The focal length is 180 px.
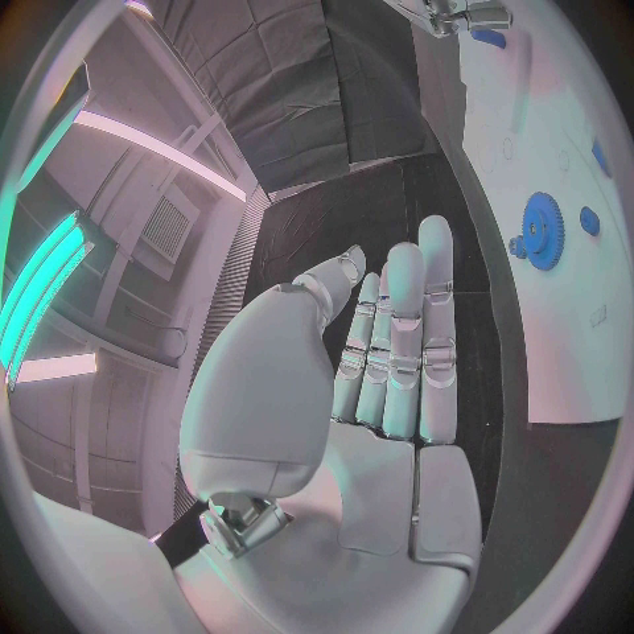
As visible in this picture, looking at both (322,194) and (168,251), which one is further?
(168,251)

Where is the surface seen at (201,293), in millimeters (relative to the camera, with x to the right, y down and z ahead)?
(-1246, -208, 1634)

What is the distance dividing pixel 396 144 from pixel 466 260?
2.434ft

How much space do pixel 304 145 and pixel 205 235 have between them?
143.6cm

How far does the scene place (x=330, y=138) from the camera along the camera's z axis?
35.06 inches

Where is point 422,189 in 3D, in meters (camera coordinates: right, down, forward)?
(0.561, -0.569, 0.794)

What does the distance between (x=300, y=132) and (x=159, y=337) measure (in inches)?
74.30

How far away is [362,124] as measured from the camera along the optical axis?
2.691 feet

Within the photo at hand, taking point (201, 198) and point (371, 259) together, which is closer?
point (371, 259)

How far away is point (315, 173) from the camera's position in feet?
3.67

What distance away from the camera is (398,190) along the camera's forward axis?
855 mm

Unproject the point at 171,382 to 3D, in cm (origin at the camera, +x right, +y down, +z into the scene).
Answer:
(-146.9, 50.5, 136.3)

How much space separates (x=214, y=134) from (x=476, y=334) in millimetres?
3344

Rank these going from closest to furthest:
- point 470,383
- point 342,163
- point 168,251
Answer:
point 470,383 < point 342,163 < point 168,251

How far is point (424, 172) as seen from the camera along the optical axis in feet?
2.67

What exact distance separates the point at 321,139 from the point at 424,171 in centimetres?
64.5

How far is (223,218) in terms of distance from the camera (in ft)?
6.08

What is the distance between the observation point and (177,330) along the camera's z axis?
1.47 metres

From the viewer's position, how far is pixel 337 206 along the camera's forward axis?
1008mm

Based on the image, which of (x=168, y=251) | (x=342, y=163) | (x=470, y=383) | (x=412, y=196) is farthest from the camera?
(x=168, y=251)

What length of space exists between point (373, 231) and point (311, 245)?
361mm

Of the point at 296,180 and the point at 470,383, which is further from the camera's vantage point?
the point at 296,180

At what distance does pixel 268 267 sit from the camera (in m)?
1.12
